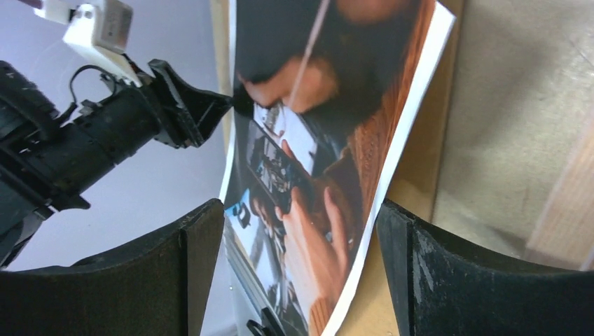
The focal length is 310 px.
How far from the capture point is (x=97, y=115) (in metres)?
0.276

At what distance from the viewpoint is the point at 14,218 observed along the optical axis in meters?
0.233

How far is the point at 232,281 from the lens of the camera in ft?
2.104

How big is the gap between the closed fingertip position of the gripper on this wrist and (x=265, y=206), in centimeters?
22.5

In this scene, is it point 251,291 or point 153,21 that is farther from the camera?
point 251,291

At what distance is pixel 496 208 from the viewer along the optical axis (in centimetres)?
12.7

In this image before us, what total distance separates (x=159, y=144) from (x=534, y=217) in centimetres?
48.7

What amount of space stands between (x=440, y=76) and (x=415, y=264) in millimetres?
86

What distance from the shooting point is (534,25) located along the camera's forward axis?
4.02 inches

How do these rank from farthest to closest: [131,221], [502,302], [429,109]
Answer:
[131,221] > [429,109] > [502,302]

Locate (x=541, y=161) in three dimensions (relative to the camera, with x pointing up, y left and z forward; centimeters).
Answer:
(0.4, -8.7, 10.9)

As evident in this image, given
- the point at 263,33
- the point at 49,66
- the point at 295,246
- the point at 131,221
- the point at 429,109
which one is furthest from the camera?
the point at 131,221

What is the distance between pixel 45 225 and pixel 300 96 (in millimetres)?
451

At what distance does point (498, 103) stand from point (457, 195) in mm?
46

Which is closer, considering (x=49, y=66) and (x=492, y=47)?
(x=492, y=47)

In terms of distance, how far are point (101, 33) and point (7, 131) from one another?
0.106 m

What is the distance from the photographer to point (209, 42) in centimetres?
45.6

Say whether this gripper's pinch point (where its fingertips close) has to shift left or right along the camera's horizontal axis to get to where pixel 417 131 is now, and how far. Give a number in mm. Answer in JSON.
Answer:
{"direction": "right", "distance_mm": 60}

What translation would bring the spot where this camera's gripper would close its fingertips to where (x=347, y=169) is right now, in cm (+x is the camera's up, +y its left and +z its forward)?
(1.8, -3.3, 6.1)

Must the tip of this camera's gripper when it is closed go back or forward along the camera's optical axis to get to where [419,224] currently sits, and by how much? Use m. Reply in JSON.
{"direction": "back", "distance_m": 0.043}

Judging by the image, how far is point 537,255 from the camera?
11.7 cm

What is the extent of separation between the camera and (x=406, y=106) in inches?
6.03

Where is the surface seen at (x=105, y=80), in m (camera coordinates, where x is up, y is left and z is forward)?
(0.097, 0.206, 0.314)

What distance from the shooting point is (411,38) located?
14.3 cm

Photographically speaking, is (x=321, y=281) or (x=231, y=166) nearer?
(x=321, y=281)

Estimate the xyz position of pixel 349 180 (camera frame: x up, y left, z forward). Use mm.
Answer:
(-5, -33, 212)

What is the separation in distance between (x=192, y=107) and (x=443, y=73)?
0.861 ft
